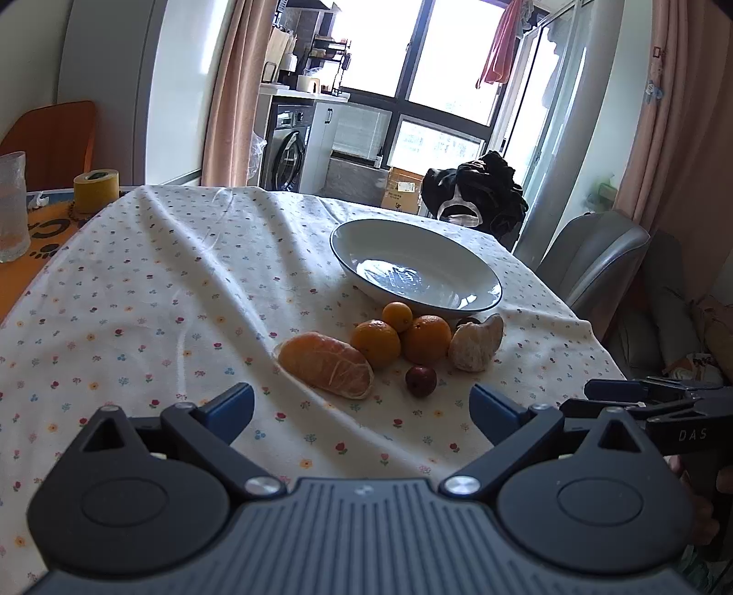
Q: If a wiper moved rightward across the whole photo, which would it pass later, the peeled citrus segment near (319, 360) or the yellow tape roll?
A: the peeled citrus segment
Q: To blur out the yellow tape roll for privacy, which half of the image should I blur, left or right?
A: left
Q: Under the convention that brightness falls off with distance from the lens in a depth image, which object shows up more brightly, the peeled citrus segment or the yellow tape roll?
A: the peeled citrus segment
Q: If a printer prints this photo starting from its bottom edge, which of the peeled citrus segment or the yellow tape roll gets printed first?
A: the peeled citrus segment
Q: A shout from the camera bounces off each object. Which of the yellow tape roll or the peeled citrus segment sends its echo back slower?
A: the yellow tape roll
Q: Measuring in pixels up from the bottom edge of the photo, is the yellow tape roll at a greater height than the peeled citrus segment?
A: yes
